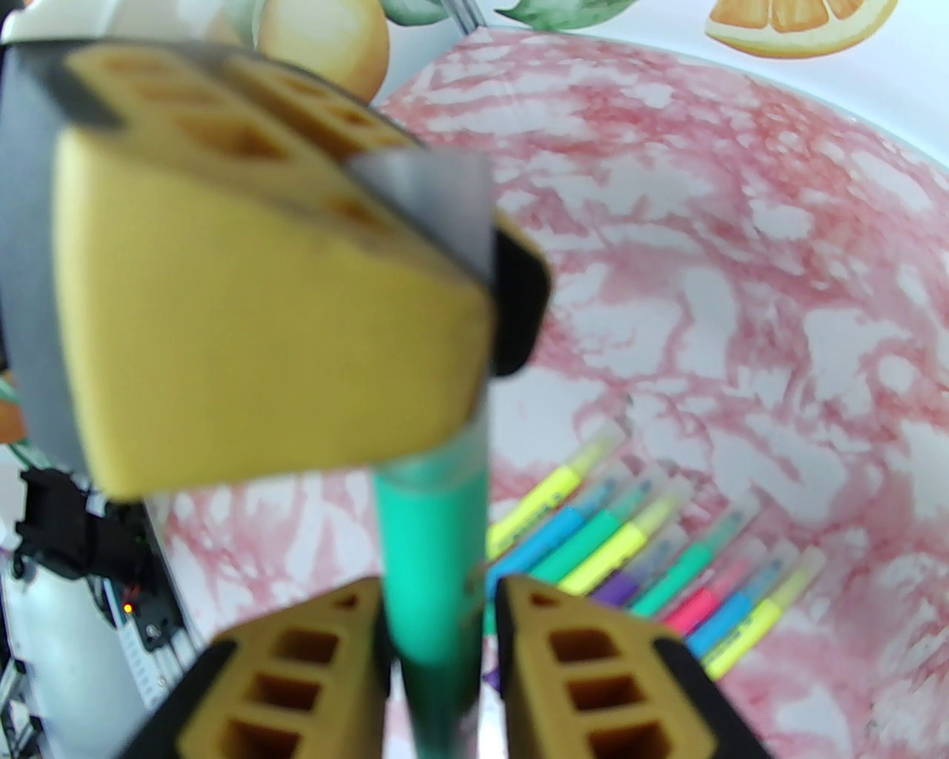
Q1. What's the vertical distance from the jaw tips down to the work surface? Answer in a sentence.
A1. The fingertips are 0.174 m off the work surface.

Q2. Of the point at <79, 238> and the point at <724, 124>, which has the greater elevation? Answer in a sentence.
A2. Of the point at <79, 238> and the point at <724, 124>, the point at <79, 238> is higher.

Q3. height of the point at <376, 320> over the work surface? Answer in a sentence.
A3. Relative to the work surface, the height of the point at <376, 320> is 0.241 m.

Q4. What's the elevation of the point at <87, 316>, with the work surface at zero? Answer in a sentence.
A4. Measured up from the work surface, the point at <87, 316> is at 0.257 m.

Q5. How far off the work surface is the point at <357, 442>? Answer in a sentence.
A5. Measured up from the work surface, the point at <357, 442> is at 0.234 m.

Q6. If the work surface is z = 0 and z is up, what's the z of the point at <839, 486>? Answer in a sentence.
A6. The point at <839, 486> is 0.000 m above the work surface.

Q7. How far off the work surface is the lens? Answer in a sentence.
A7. The lens's height over the work surface is 0.267 m.

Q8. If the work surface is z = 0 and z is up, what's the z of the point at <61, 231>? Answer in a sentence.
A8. Measured up from the work surface, the point at <61, 231> is at 0.263 m.

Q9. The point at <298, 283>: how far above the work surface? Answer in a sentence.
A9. Relative to the work surface, the height of the point at <298, 283> is 0.247 m.

